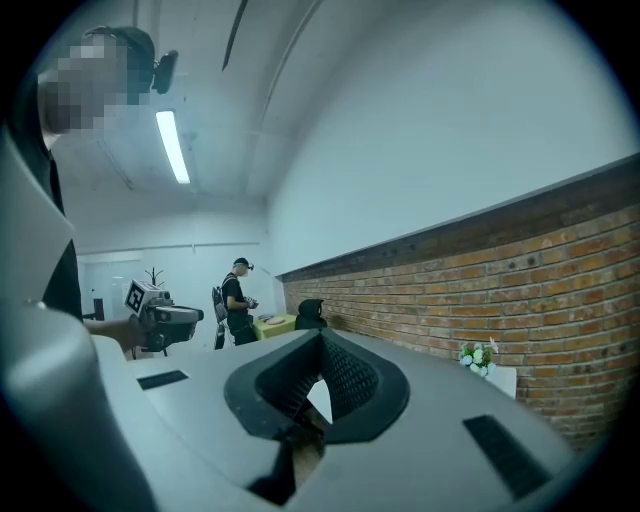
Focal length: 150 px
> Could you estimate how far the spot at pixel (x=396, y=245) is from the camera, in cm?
Somewhere near 83.9 centimetres.
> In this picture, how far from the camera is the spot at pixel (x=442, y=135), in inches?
Approximately 16.7 inches.
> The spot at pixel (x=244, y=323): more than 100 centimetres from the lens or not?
Yep.
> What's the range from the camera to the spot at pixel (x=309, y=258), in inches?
58.0 inches, roughly.
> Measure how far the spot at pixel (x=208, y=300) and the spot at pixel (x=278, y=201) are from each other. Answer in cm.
Looks like 205.2 centimetres.
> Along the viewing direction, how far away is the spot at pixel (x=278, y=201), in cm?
The depth is 230.8 centimetres.
